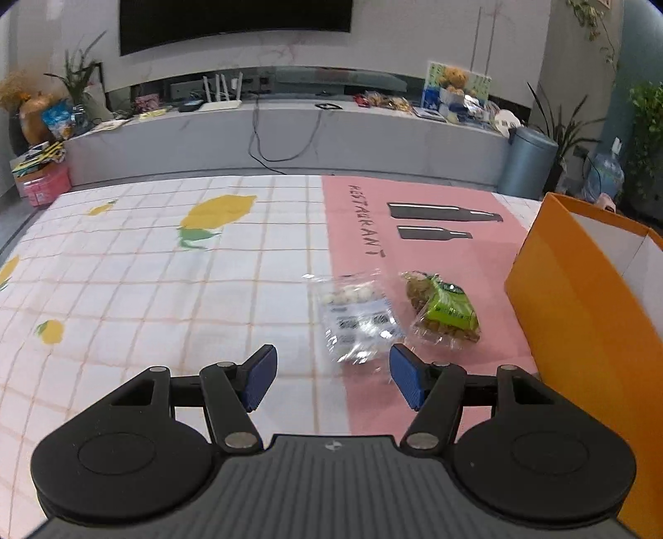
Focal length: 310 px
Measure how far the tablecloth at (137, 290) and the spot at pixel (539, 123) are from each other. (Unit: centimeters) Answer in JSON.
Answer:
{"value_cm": 212.3}
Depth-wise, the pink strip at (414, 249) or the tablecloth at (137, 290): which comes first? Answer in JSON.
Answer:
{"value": "tablecloth"}
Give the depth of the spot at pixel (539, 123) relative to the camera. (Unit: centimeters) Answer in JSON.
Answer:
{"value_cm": 143.2}
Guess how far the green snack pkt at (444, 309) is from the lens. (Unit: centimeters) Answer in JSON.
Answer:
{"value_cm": 21.3}
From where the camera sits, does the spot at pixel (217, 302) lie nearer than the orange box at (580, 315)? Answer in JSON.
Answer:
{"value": false}
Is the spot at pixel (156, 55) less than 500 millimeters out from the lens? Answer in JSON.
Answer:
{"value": false}
